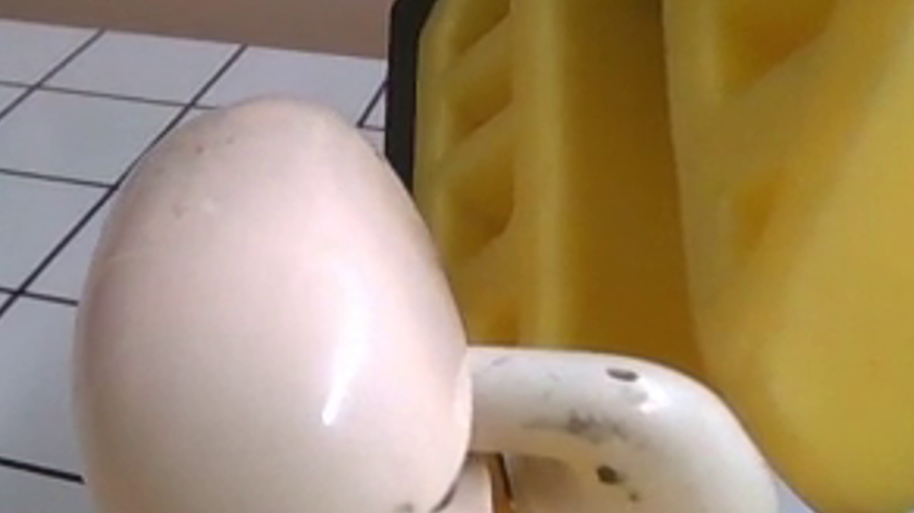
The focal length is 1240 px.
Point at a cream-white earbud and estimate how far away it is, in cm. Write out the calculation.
Location: (643, 483)
Edge pixels: (516, 479), (775, 495)
Apparent size = sqrt((775 - 516)^2 + (495 - 479)^2) = 259 px
Actual size ≈ 1.5 cm
Depth = focal length * actual size / apparent size = 1240 * 1.5 / 259 = 7.2 cm
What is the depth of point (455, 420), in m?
0.07
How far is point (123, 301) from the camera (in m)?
0.07
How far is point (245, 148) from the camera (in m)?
0.07
